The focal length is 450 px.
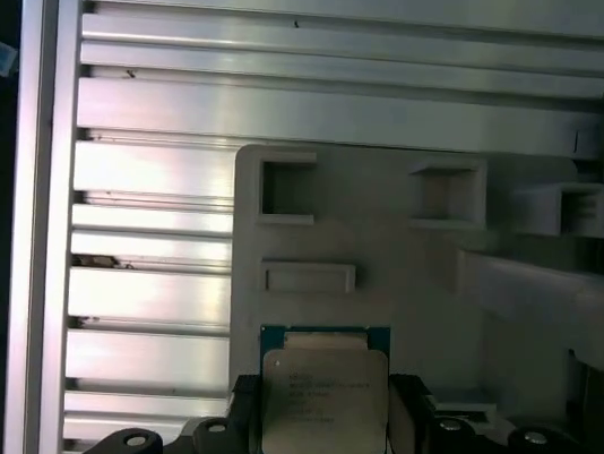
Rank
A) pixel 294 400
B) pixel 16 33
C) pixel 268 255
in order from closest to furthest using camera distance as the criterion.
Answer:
pixel 294 400
pixel 268 255
pixel 16 33

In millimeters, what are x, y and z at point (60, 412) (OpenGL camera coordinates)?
(-154, -119, -284)

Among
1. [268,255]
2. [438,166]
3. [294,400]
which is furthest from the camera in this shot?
[268,255]

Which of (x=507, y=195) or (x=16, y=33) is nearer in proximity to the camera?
(x=507, y=195)

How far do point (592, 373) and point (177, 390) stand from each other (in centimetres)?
26.3

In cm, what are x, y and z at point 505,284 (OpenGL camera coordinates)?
(10.1, -2.9, -22.3)

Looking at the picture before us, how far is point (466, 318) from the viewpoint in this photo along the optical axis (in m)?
0.28

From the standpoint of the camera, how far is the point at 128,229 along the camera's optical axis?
28.2 centimetres

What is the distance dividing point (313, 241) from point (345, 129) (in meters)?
0.07

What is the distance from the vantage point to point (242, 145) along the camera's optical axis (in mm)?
281

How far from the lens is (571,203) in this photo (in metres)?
0.26

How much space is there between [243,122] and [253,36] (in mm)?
55

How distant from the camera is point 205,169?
28.1 centimetres

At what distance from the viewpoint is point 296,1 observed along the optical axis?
0.28 metres

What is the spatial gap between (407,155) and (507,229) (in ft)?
0.26

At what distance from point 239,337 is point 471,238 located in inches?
6.21

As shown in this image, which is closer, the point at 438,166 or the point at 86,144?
the point at 438,166

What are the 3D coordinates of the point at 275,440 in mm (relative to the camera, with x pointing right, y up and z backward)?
(-9, -72, -152)

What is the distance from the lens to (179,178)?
28.1cm

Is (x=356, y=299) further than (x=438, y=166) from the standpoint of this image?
Yes

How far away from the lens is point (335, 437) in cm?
15.2

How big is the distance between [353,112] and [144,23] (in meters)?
0.14

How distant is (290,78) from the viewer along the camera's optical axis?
281 mm
